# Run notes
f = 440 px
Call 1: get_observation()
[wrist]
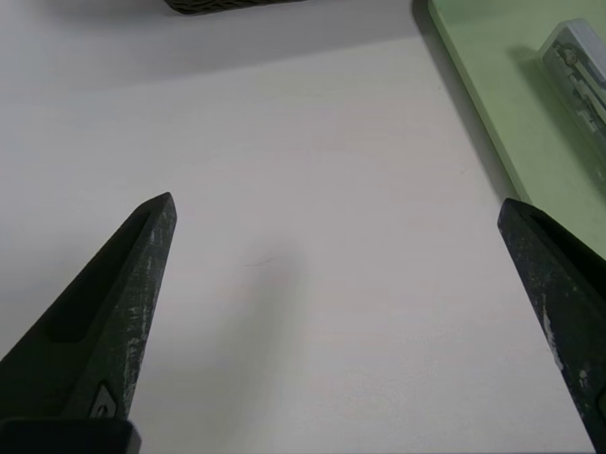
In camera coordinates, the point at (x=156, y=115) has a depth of 261 mm.
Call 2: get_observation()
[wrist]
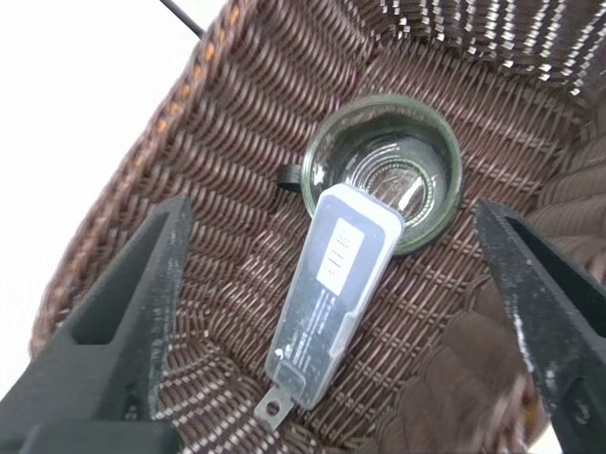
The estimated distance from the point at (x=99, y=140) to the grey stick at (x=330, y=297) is 276 mm.
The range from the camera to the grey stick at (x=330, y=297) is 197 mm.
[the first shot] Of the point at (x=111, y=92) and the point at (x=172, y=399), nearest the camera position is the point at (x=172, y=399).
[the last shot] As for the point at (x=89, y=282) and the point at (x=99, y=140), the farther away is the point at (x=99, y=140).
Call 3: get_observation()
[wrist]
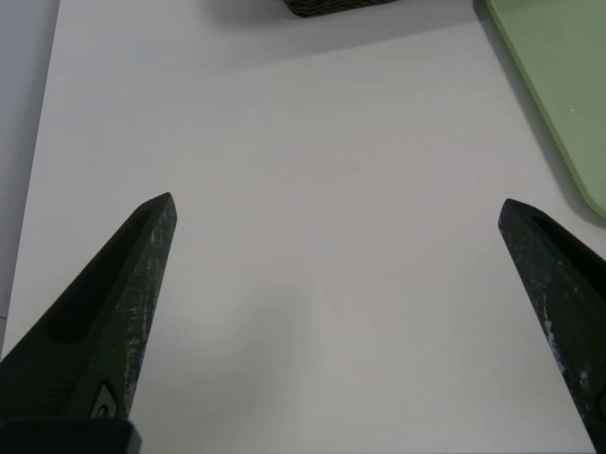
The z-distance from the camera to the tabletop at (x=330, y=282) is 298 mm.
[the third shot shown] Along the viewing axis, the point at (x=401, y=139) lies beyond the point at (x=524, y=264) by 230 mm.
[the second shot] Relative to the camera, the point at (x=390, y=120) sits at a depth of 218 mm.
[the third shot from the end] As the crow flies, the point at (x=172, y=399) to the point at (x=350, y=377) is 84 mm.
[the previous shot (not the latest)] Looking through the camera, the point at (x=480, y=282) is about 222 mm away.
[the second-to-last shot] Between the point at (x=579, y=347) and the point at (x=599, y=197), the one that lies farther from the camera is the point at (x=599, y=197).
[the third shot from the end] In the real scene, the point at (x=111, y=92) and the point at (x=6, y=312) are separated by 138 mm, point to point.
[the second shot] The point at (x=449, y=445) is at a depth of 147 mm.
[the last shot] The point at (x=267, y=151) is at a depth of 353 mm.
